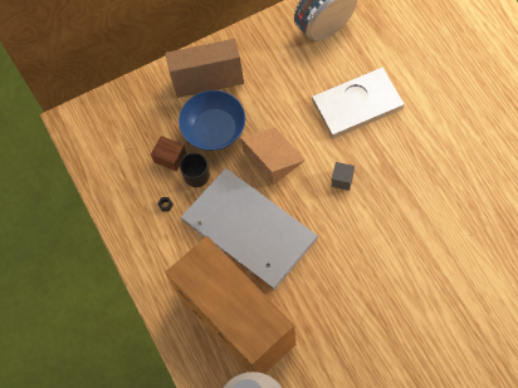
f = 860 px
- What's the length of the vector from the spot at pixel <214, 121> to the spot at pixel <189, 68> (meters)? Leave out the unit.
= 0.077
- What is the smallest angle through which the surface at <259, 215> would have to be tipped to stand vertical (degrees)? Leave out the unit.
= 90
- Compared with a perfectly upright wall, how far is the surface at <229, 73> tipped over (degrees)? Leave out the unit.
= 0
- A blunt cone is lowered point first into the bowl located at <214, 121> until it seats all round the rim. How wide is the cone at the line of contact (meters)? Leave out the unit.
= 0.082
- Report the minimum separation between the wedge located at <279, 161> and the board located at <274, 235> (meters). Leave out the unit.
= 0.022
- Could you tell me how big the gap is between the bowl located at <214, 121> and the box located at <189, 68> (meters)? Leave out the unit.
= 0.015
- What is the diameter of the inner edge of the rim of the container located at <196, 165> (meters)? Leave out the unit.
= 0.032
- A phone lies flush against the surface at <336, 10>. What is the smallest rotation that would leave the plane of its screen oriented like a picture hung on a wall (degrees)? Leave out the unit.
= 0
